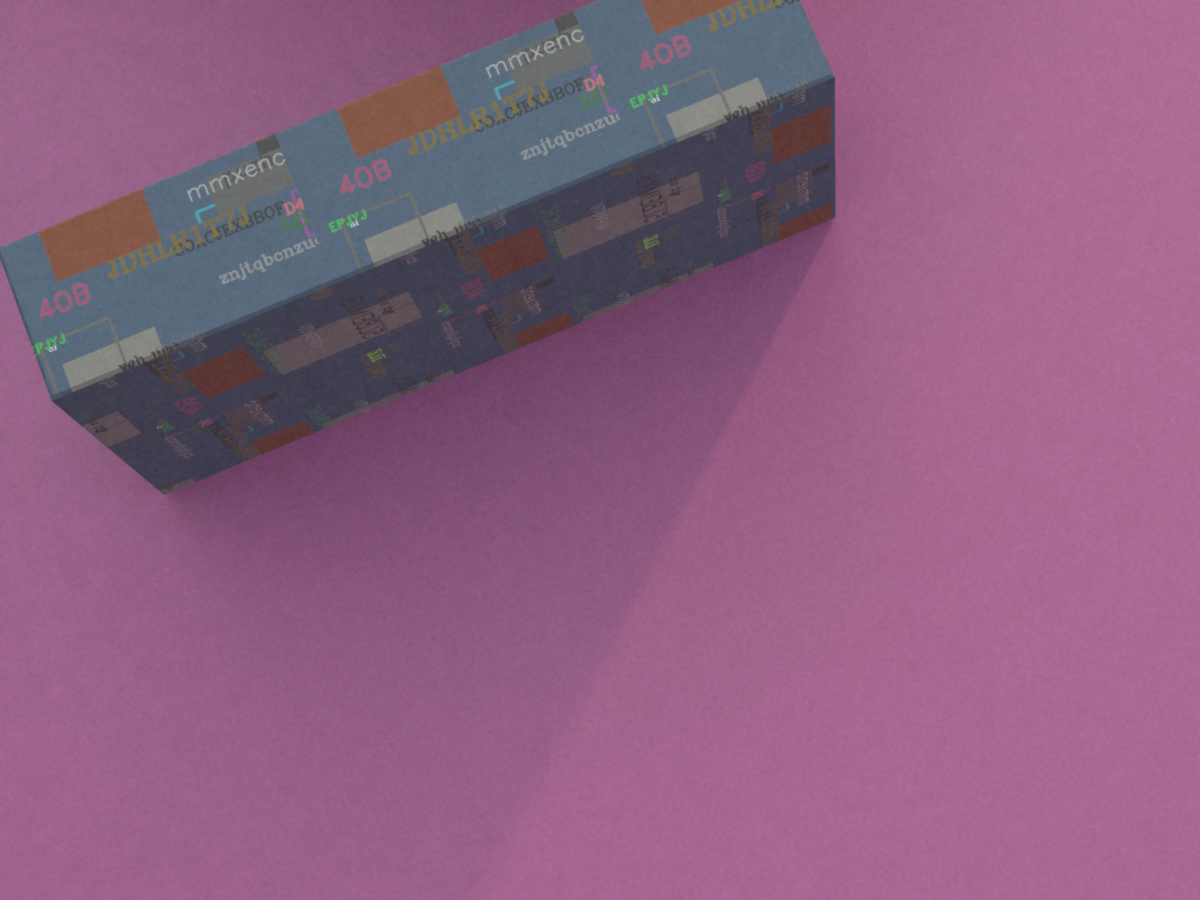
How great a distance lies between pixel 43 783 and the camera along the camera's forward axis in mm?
643

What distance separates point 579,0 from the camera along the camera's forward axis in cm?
67.6

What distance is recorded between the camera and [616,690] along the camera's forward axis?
0.64 metres

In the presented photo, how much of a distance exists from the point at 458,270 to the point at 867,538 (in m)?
0.12

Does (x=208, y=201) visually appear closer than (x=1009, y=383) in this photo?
Yes

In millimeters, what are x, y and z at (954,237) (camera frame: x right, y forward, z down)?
(87, 654, -52)

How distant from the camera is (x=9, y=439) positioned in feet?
2.18

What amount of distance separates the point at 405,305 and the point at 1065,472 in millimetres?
165

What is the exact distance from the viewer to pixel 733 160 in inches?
23.13

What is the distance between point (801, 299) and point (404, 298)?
113 millimetres

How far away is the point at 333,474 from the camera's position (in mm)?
654

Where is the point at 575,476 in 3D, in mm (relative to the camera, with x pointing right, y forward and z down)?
(-6, 649, 6)

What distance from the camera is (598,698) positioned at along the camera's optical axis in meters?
0.64

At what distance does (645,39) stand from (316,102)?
136mm

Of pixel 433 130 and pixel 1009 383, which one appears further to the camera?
pixel 1009 383

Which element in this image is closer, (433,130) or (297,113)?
(433,130)

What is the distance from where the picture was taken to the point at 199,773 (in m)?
0.64
